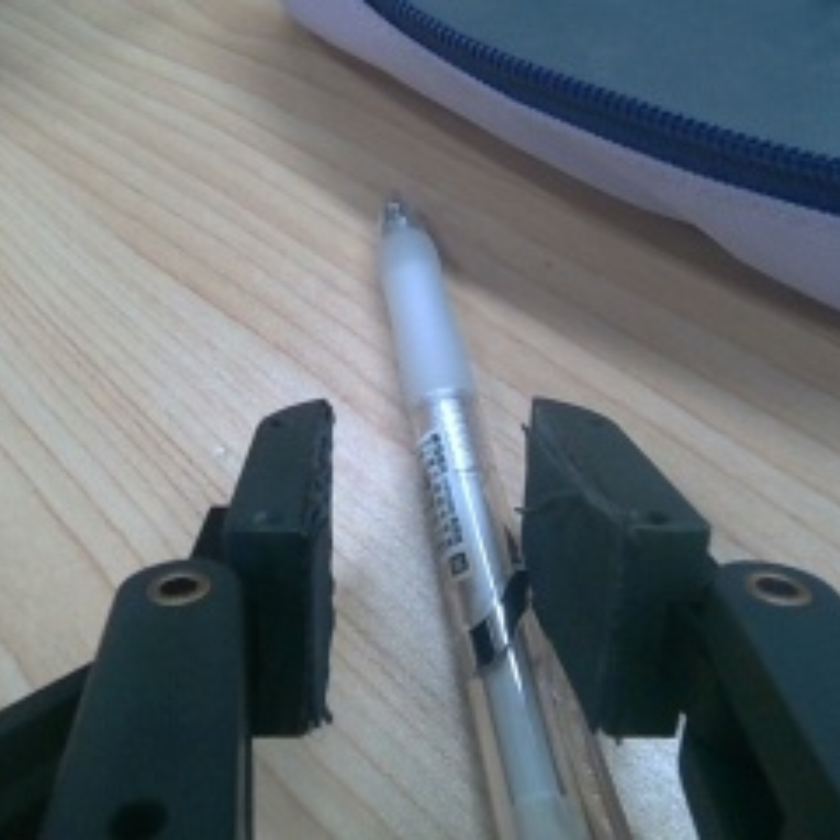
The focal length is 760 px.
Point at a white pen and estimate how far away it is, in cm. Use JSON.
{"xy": [421, 306], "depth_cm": 13.3}
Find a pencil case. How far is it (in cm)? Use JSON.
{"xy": [771, 117], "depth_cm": 15.5}
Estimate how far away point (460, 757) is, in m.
0.099
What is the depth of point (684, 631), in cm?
6.9
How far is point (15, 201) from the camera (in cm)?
17.6
